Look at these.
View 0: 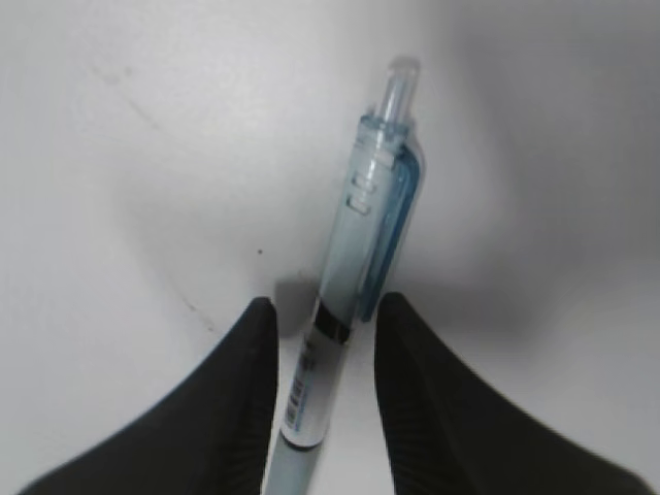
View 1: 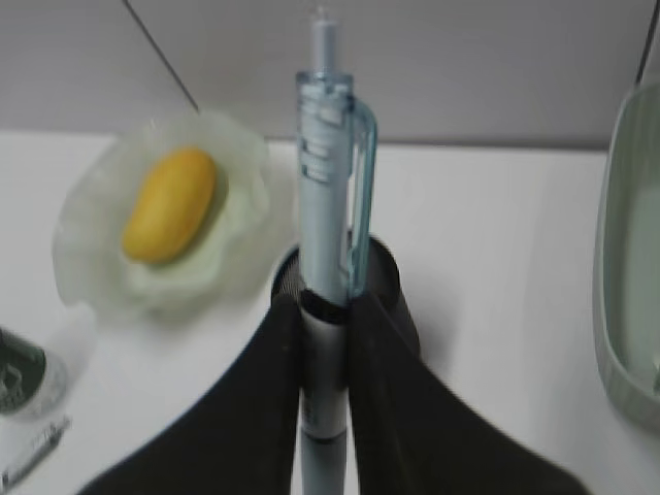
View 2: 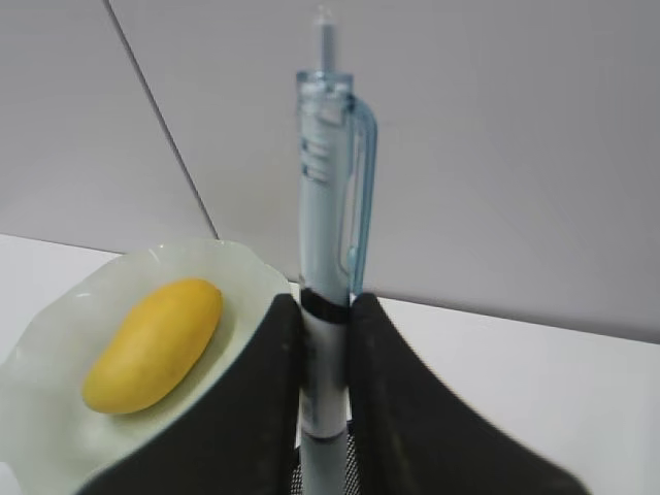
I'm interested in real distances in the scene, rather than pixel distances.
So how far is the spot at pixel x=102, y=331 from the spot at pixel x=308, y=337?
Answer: 35.7 centimeters
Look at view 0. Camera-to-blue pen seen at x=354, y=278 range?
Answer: 11.1 centimeters
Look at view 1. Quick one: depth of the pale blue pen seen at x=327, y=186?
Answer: 10.1 centimeters
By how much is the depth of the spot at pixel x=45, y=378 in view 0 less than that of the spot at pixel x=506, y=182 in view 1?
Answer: 28.8 centimeters
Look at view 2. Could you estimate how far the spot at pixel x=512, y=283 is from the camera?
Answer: 34.6 centimeters
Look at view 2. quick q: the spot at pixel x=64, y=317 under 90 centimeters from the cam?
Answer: yes
